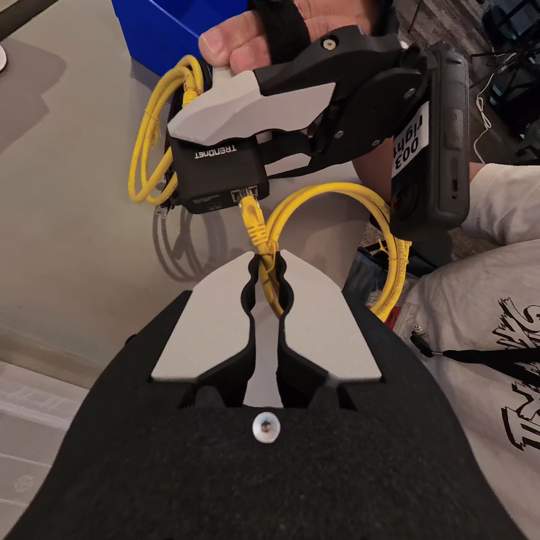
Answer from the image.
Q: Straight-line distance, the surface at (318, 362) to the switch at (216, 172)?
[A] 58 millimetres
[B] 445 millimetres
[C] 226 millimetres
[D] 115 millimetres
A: D
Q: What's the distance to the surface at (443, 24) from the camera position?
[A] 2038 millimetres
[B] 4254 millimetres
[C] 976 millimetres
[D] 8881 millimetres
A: A
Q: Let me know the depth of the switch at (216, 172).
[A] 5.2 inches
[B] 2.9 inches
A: A
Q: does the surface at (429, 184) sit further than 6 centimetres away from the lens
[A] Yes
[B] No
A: A
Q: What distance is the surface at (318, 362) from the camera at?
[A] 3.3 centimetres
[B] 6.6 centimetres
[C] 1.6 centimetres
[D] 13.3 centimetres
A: B
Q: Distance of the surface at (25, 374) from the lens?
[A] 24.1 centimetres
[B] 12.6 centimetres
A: A
